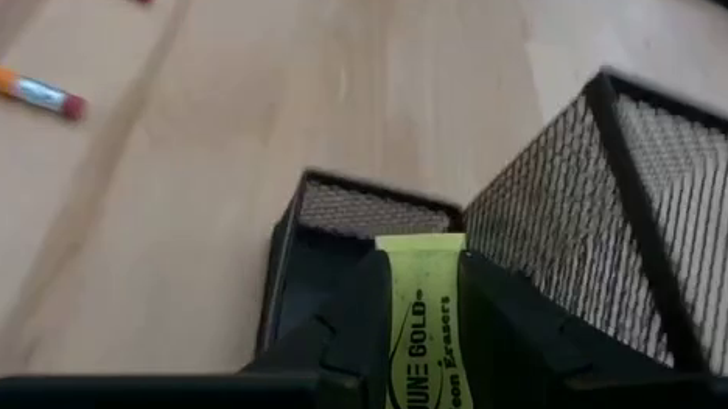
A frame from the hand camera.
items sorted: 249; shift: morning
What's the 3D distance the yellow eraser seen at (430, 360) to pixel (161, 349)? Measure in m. Around 0.081 m
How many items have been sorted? 249 items
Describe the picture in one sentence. A black gripper holds a yellow-green item labelled as erasers over a black mesh organizer on a light wooden surface, with the end of a pencil at the left.
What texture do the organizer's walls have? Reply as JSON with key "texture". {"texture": "mesh"}
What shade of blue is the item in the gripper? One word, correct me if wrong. Yellow
